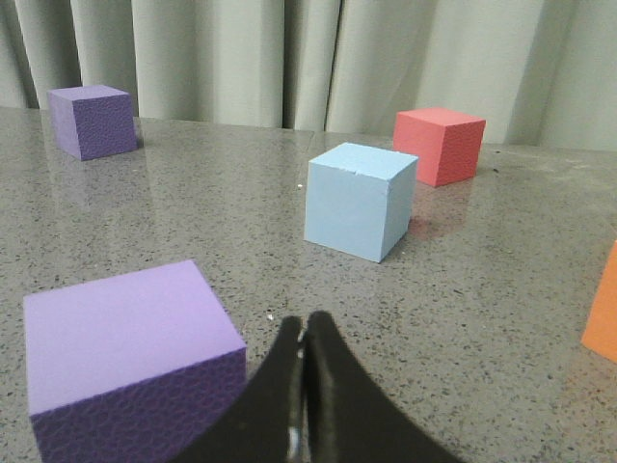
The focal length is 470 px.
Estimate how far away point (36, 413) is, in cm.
12.5
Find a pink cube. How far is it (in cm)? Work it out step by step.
Location: (444, 137)
Endpoints: (393, 137), (477, 155)
Size in pixels = sqrt((477 - 393)^2 + (155 - 137)^2) = 86 px
True size ≈ 8.4 cm
Distance from the camera = focal length * true size / size in pixels = 470 * 8.4 / 86 = 45.9 cm
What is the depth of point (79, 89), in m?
0.50
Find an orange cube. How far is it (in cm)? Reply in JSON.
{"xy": [601, 332], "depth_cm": 24.3}
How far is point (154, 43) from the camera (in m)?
0.61
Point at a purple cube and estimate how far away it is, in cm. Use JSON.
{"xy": [138, 354], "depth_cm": 14.6}
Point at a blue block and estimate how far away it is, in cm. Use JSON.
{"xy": [361, 185], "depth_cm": 30.9}
